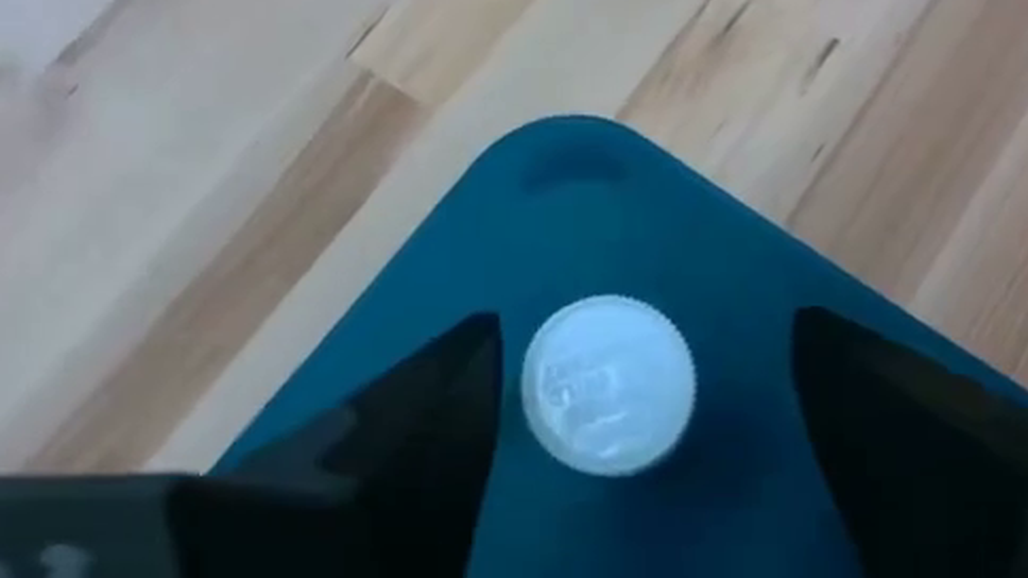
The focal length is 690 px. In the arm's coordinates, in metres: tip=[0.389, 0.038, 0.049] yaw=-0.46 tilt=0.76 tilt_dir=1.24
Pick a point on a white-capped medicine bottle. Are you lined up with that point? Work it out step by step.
White-capped medicine bottle: at (608, 385)
Spot straight below the gripper: (643, 338)
Offset right in the picture ≈ -0.005 m
Offset up in the picture ≈ -0.009 m
Picture right, in the arm's axes = (cos(yaw), sin(yaw)) = (cos(-0.46), sin(-0.46)) = (0.896, -0.444)
Picture up, in the arm's axes = (-sin(yaw), cos(yaw)) = (0.444, 0.896)
Move = offset right × picture right + offset up × picture up = -0.005 × (0.896, -0.444) + (-0.009) × (0.444, 0.896) = (-0.008, -0.006) m
New position = tip + move = (0.389, 0.038) + (-0.008, -0.006) = (0.381, 0.032) m
Distance to move = √((-0.008)² + (-0.006)²) = 0.010 m
Lined up (within 0.02 m)? 0.010 < 0.02, so yes
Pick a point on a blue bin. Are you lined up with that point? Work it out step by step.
Blue bin: at (595, 194)
Spot straight below the gripper: (643, 338)
Offset right in the picture ≈ -0.007 m
Offset up in the picture ≈ 0.025 m
Picture right, in the arm's axes = (cos(yaw), sin(yaw)) = (cos(-0.46), sin(-0.46)) = (0.896, -0.444)
Picture up, in the arm's axes = (-sin(yaw), cos(yaw)) = (0.444, 0.896)
Move = offset right × picture right + offset up × picture up = -0.007 × (0.896, -0.444) + 0.025 × (0.444, 0.896) = (0.005, 0.026) m
New position = tip + move = (0.389, 0.038) + (0.005, 0.026) = (0.394, 0.064) m
Distance to move = √(0.005² + 0.026²) = 0.026 m
Lined up (within 0.02 m)? 0.026 ≥ 0.02, so no
